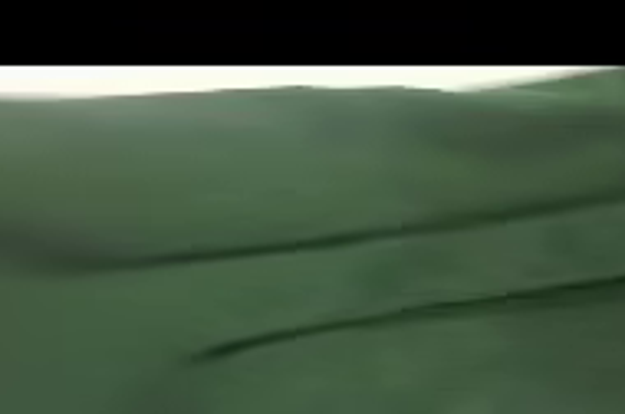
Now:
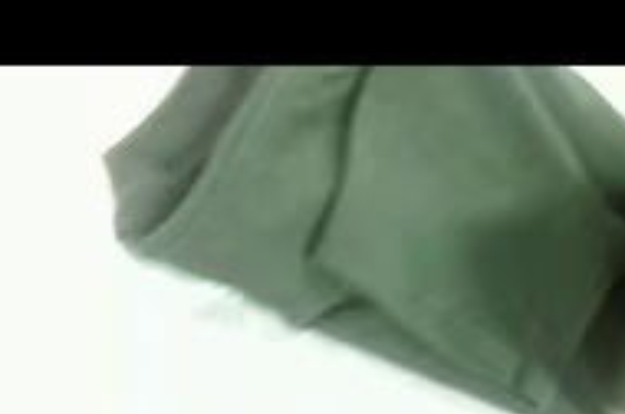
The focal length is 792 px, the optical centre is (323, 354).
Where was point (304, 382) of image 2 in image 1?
out of view
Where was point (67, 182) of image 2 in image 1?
out of view
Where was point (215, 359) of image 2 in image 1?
out of view
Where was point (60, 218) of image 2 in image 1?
out of view
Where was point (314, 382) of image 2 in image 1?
out of view
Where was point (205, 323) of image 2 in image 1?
out of view
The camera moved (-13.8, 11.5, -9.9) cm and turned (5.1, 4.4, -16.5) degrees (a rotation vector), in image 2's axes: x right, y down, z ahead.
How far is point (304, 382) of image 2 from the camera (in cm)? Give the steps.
Same point in image 1: out of view, so can't triangulate
Depth ≈ 33.2 cm
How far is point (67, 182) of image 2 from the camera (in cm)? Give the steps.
Same point in image 1: out of view, so can't triangulate
Depth ≈ 27.0 cm
